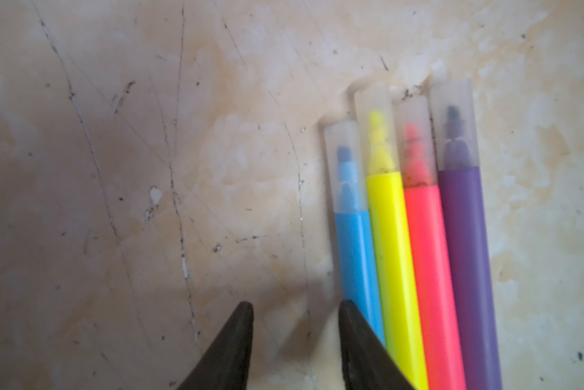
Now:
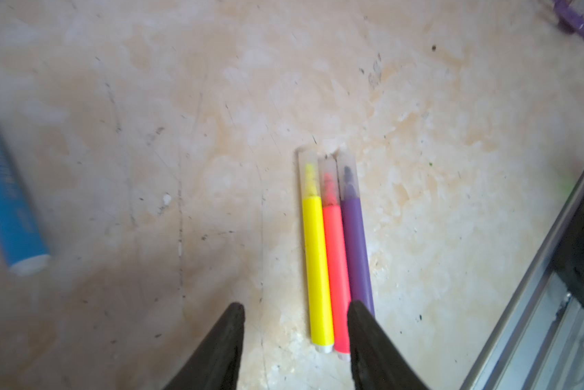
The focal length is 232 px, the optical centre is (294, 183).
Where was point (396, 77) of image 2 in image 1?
out of view
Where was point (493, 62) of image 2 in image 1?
out of view
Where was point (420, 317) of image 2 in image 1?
[578, 356]
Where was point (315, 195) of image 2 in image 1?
[390, 171]
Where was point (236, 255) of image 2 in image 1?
[266, 272]
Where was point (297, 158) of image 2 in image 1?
[353, 103]
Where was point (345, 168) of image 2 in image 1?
[450, 109]
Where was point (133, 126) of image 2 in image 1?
[90, 86]
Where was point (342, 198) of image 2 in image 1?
[442, 168]
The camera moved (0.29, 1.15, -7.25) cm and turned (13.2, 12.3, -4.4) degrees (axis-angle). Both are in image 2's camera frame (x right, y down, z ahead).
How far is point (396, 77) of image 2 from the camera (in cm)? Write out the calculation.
In image 1: out of view, so can't triangulate
Estimated depth: about 24.1 cm
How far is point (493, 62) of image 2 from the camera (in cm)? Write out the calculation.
In image 1: out of view, so can't triangulate
Estimated depth: about 29.1 cm
